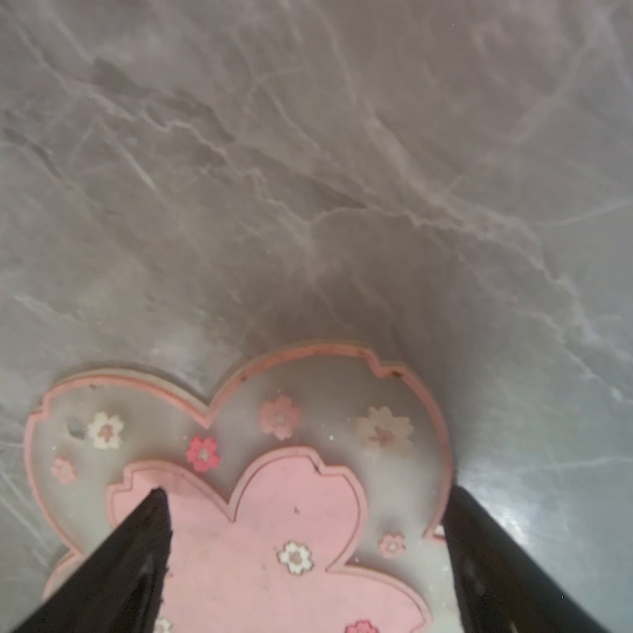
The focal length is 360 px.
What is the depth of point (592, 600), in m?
0.099
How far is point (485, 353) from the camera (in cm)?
8.4
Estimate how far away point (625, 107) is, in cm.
6.9
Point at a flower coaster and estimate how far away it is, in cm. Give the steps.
Pixel: (303, 472)
Opposite edges: (32, 487), (449, 487)
Size in pixels = 449 - 32 = 417 px
Real size: about 12.4 cm
Distance = focal length * real size / size in pixels = 360 * 12.4 / 417 = 10.7 cm
